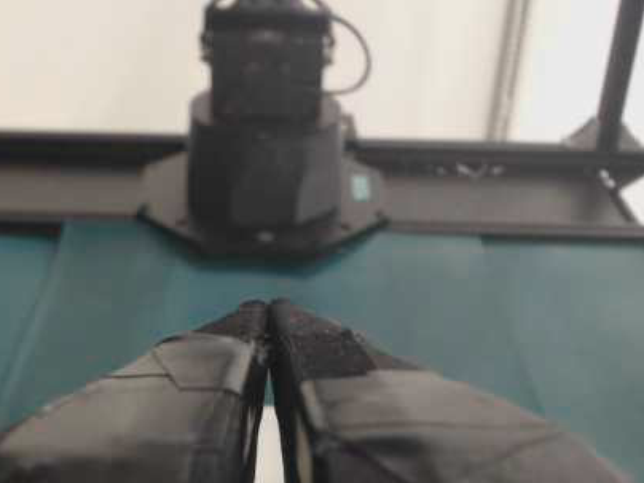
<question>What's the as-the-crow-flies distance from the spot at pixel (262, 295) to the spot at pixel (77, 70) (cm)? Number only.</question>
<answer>93.6</answer>
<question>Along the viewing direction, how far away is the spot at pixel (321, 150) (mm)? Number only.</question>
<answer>798</answer>
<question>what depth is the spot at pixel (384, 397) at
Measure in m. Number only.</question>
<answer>0.110</answer>
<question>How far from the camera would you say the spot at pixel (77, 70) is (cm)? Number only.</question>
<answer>156.5</answer>
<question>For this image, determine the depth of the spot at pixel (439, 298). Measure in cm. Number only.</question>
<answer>75.6</answer>
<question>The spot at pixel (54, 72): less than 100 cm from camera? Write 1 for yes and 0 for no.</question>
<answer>0</answer>
